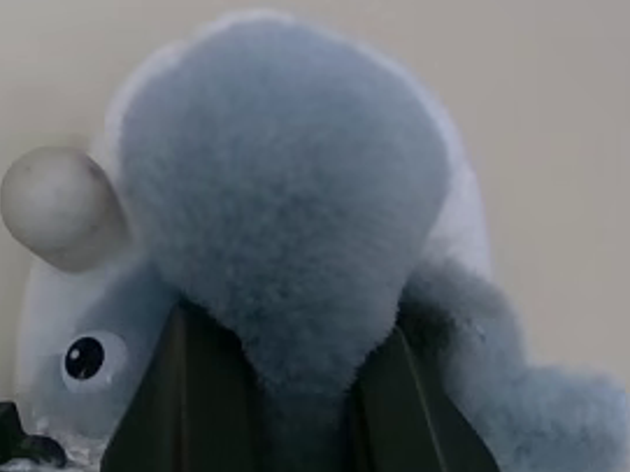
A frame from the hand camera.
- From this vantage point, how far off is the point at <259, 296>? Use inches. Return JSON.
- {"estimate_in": 4.5}
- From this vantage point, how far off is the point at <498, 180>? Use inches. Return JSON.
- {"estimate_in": 7.3}
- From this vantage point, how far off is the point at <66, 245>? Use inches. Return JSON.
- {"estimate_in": 5.0}
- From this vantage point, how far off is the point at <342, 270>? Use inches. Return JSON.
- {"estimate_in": 4.5}
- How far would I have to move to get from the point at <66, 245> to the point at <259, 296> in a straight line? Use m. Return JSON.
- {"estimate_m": 0.031}
